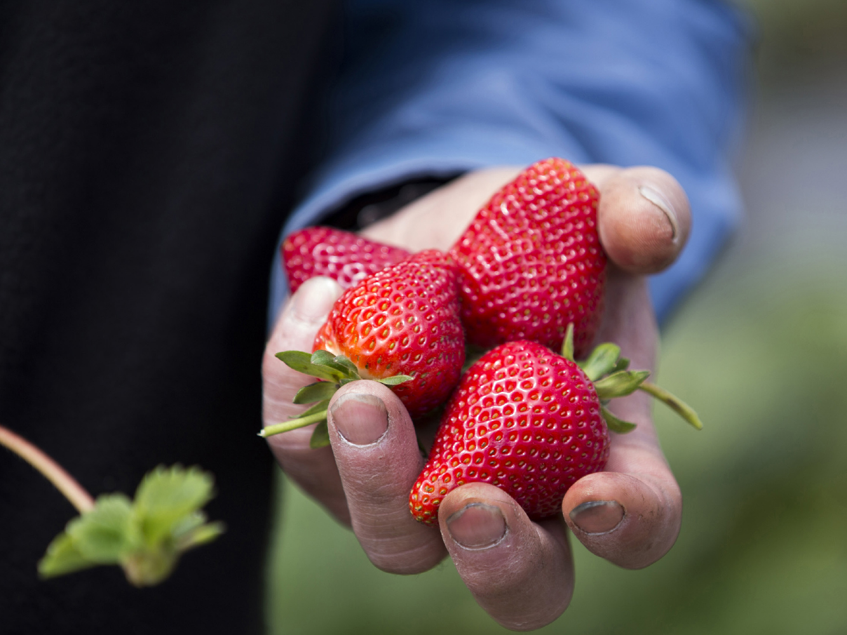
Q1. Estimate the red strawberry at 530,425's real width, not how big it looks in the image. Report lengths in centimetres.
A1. About 4 cm, judging by the image.

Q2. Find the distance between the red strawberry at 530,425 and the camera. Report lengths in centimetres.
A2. The camera is 26 cm from the red strawberry at 530,425.

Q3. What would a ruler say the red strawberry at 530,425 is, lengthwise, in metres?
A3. I'd put the red strawberry at 530,425 at 0.06 m.

